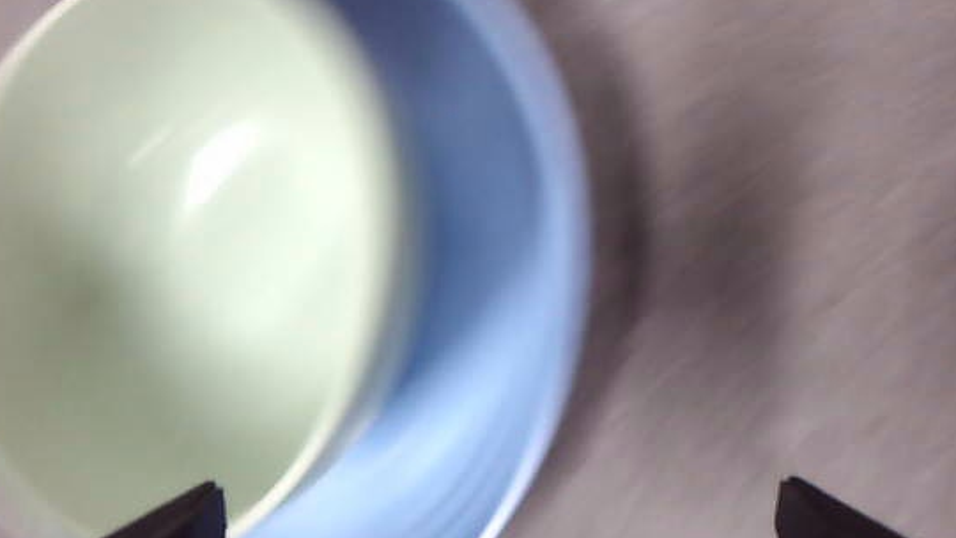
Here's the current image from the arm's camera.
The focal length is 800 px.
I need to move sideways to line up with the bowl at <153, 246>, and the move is 10.6 centimeters to the left.
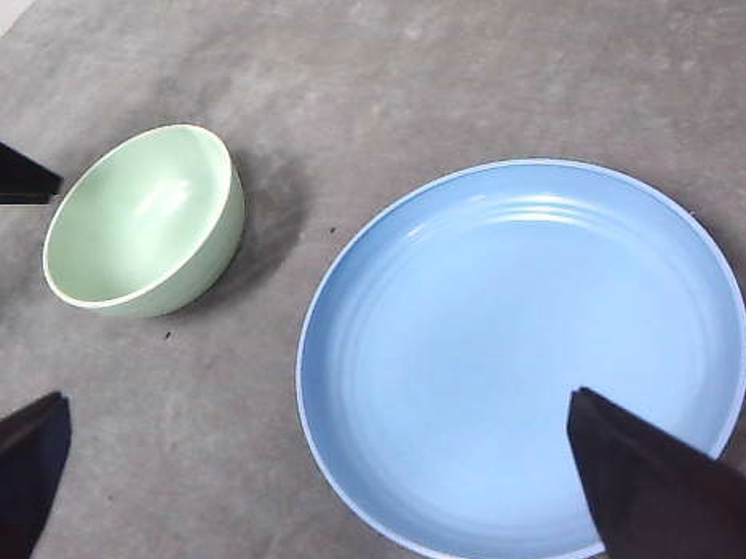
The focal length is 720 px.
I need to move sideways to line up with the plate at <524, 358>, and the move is 9.7 centimeters to the right.
